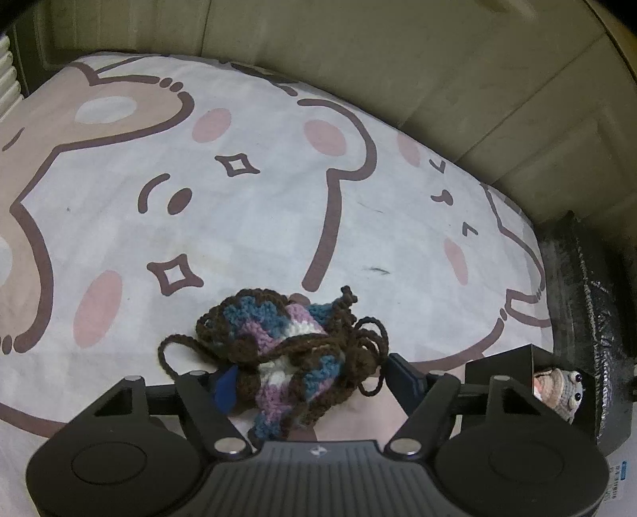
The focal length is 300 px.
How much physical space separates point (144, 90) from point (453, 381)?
314 mm

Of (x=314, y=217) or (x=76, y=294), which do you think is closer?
(x=76, y=294)

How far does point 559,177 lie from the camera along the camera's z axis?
27.3cm

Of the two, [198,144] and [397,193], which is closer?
[198,144]

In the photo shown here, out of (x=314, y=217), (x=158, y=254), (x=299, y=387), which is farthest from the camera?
(x=314, y=217)

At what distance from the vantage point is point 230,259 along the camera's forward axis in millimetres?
180

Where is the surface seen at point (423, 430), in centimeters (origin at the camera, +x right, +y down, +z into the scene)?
(2.4, 3.7, 6.5)

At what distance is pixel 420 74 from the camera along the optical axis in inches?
8.98

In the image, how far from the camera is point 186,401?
75mm

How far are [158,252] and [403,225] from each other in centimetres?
20.4

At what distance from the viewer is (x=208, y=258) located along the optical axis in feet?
0.57

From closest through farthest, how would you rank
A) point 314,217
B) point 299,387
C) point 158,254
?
1. point 299,387
2. point 158,254
3. point 314,217

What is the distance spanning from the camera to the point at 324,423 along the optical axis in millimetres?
161

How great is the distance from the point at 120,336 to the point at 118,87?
0.23 m

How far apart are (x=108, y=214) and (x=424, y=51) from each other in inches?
11.72

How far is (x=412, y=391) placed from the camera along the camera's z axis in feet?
0.35

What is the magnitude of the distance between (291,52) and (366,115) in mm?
113

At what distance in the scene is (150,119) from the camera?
183 millimetres

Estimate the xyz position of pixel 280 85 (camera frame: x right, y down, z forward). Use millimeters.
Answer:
(-49, -208, 256)

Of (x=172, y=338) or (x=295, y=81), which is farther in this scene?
(x=295, y=81)

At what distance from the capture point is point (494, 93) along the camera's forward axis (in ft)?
0.71

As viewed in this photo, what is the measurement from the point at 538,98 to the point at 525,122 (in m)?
0.04

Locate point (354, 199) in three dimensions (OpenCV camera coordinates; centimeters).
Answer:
(2.3, -7.2, 24.4)
